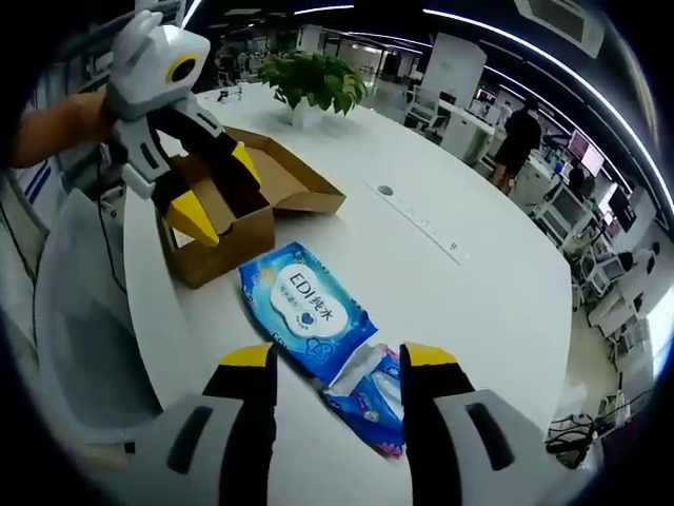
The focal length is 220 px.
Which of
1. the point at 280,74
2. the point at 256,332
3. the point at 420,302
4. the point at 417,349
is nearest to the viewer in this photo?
the point at 417,349

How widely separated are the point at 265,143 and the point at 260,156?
57 mm

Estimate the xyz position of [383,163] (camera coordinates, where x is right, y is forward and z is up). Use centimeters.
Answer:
(14.0, 62.8, 25.7)

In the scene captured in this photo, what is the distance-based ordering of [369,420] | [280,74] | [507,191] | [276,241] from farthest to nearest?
[507,191], [280,74], [276,241], [369,420]

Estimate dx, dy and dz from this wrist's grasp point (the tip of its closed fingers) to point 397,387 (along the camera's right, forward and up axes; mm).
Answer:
(53, 72, -94)

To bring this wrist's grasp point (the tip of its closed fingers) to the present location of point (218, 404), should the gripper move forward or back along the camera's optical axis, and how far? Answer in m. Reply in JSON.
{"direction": "back", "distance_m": 0.075}

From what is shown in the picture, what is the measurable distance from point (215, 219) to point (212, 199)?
66 mm

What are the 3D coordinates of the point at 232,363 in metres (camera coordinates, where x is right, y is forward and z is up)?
(-0.046, 0.080, -0.050)

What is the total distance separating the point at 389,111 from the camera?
153.94 inches

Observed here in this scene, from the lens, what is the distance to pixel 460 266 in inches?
16.13

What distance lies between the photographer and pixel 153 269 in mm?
282

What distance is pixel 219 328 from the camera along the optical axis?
257 millimetres

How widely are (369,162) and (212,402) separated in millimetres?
650

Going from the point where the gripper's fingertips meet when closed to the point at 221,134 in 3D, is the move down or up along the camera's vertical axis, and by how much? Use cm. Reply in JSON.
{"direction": "up", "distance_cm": 16.6}

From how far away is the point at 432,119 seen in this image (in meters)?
2.574

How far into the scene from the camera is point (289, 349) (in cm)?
23.3

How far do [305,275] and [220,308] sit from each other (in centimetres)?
13.4

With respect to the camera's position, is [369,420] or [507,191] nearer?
[369,420]

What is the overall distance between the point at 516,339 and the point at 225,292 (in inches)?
21.20

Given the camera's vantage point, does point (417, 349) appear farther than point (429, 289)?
No

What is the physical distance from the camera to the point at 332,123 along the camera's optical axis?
798mm

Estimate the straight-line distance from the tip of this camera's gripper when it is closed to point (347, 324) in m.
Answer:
0.143

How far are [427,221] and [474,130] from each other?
108.35 inches

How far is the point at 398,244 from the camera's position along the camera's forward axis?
41.7cm

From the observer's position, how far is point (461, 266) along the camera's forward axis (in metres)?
0.411

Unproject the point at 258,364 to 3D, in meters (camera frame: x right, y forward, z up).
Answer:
(-0.034, 0.081, -0.049)

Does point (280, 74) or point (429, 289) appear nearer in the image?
point (429, 289)
